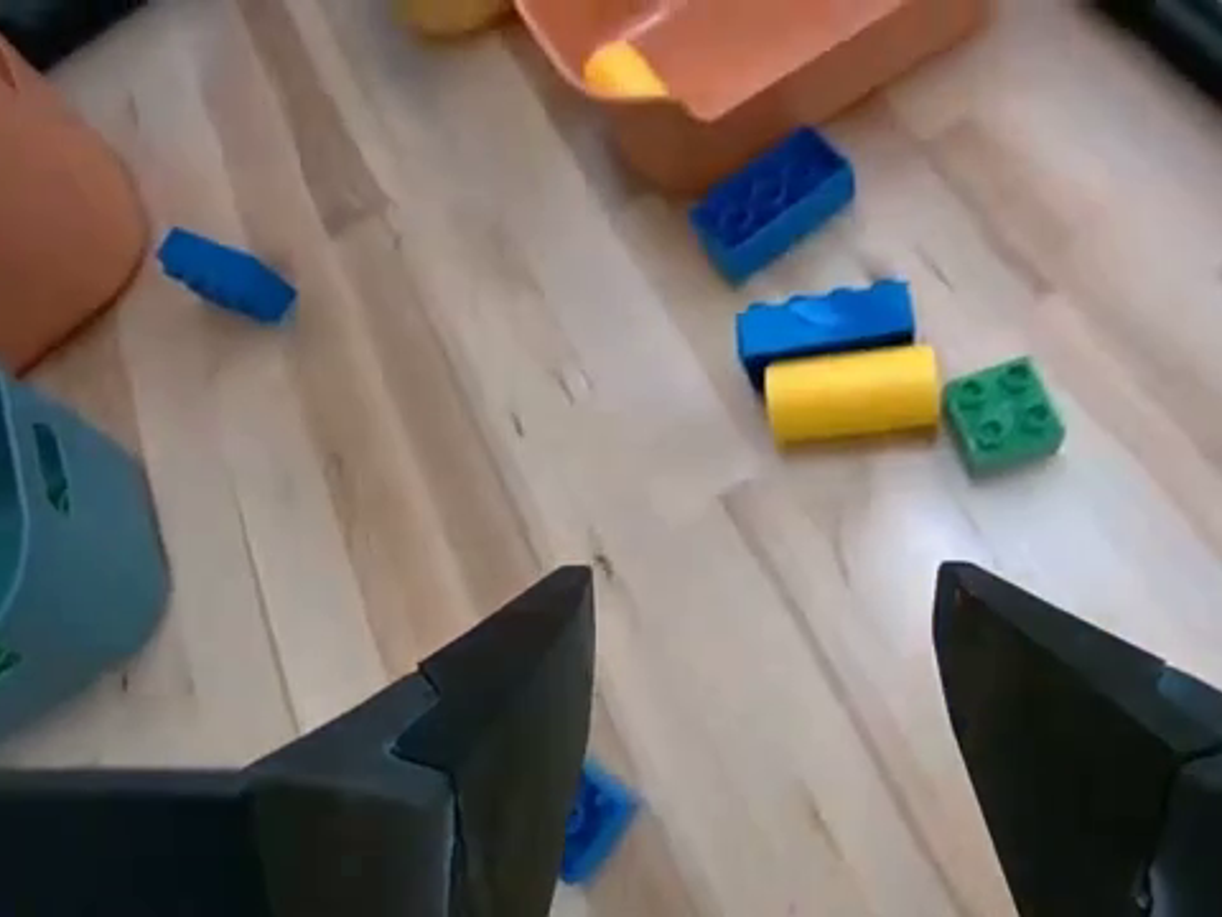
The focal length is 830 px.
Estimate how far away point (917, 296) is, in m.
0.329
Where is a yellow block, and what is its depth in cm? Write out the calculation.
Position in the image: (861, 393)
Opposite edges: (768, 404), (940, 383)
Span in pixels = sqrt((940 - 768)^2 + (404 - 383)^2) = 173 px
Real span: about 6.0 cm
Distance from the camera = focal length * real span / span in pixels = 830 * 6.0 / 173 = 28.8 cm
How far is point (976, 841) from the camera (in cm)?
25.9
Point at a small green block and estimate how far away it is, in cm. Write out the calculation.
Position in the image: (1004, 419)
Opposite edges: (953, 435), (1051, 399)
Span in pixels = sqrt((1051 - 953)^2 + (435 - 399)^2) = 104 px
Real span: about 3.4 cm
Distance from the camera = focal length * real span / span in pixels = 830 * 3.4 / 104 = 27.1 cm
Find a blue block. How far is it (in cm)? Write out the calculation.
Position in the image: (787, 192)
Opposite edges: (707, 248), (842, 158)
Span in pixels = sqrt((842 - 707)^2 + (248 - 158)^2) = 162 px
Real span: about 6.8 cm
Distance from the camera = focal length * real span / span in pixels = 830 * 6.8 / 162 = 34.8 cm
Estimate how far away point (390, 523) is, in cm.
36.0
